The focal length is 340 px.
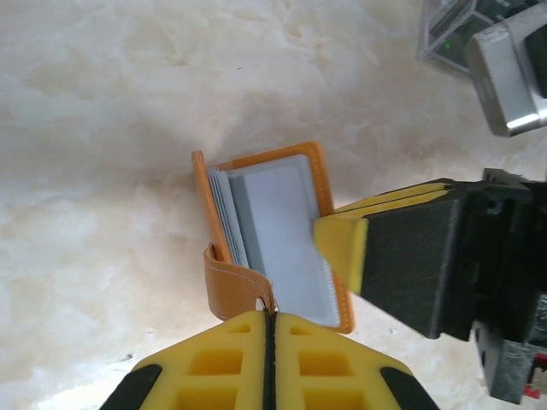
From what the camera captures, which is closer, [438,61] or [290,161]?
[290,161]

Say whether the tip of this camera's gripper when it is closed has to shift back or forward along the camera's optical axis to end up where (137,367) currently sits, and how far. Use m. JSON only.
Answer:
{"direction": "back", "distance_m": 0.031}

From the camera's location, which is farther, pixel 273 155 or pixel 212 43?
pixel 212 43

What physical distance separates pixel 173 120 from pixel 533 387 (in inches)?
8.11

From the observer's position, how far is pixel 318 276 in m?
0.175

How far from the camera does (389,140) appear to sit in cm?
26.7

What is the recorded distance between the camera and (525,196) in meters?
0.118

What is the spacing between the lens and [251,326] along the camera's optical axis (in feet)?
0.267

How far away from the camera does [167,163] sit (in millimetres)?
202

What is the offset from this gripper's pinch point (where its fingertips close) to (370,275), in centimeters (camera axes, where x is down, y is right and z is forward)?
(-0.6, 4.2, 4.7)

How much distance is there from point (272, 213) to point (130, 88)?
111 millimetres

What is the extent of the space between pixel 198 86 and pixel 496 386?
8.13 inches

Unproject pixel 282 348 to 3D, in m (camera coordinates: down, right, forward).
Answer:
(0.030, 0.003, 0.070)

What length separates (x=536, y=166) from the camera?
339mm

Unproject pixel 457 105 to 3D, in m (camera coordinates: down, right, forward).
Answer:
(-0.091, 0.169, 0.297)

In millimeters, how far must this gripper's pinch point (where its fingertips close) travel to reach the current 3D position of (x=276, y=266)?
83

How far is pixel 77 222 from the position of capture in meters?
0.184

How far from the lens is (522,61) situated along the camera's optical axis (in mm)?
116

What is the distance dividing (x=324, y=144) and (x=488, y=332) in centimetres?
15.6

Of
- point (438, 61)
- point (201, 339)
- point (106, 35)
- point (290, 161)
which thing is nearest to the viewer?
point (201, 339)

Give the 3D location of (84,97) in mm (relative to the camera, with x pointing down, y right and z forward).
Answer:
(-61, -102, 185)

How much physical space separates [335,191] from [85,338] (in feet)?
0.603

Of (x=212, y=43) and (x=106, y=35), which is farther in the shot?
(x=212, y=43)

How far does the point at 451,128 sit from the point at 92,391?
33.0 centimetres

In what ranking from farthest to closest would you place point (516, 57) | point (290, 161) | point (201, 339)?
point (290, 161) > point (516, 57) > point (201, 339)

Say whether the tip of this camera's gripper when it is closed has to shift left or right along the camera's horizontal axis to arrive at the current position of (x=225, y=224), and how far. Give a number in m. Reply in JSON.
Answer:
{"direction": "left", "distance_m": 0.022}

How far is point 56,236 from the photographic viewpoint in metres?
0.180
